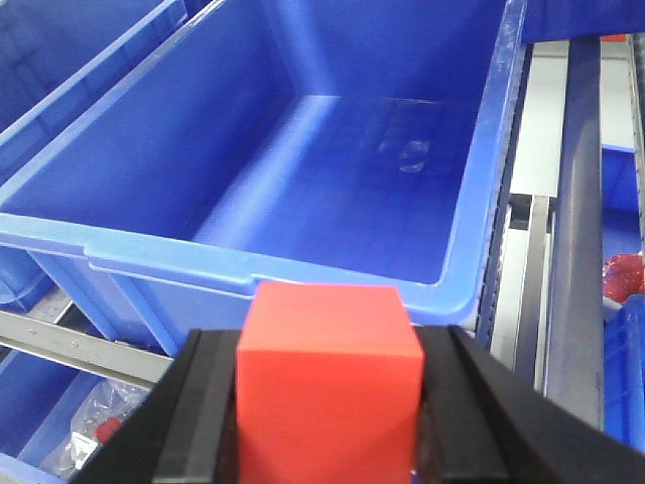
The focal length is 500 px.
Report the depth difference of the spot at pixel (318, 188) with respect to the spot at pixel (74, 209). Answer: Around 16 centimetres deeper.
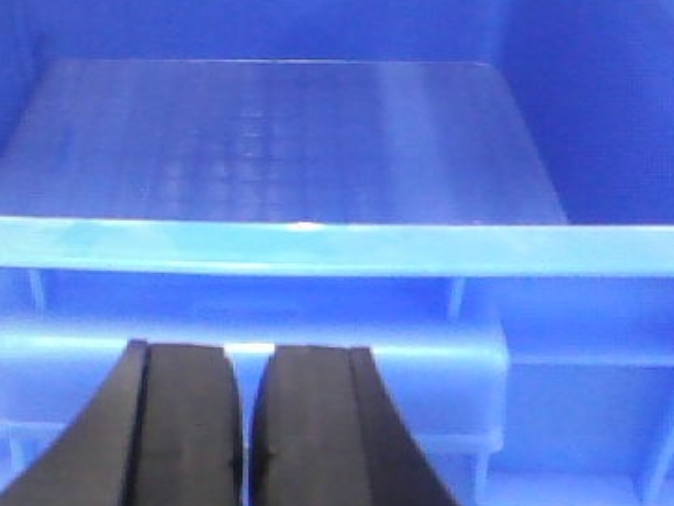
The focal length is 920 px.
Report the depth difference of the spot at pixel (434, 129) with respect to the spot at pixel (217, 393). Answer: Around 41 centimetres deeper.
